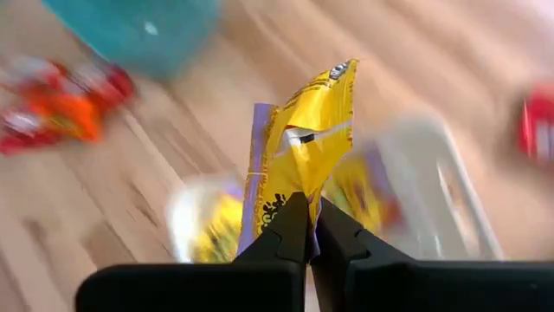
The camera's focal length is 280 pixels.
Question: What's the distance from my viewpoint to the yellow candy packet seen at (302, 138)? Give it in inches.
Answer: ~4.0in

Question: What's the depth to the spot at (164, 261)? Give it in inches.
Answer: ~11.1in

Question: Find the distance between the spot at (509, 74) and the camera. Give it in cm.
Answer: ~24.5cm

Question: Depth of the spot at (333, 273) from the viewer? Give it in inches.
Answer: ~2.7in

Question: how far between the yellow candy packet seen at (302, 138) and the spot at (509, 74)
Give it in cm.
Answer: ~24.9cm

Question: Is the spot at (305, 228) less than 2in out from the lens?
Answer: no

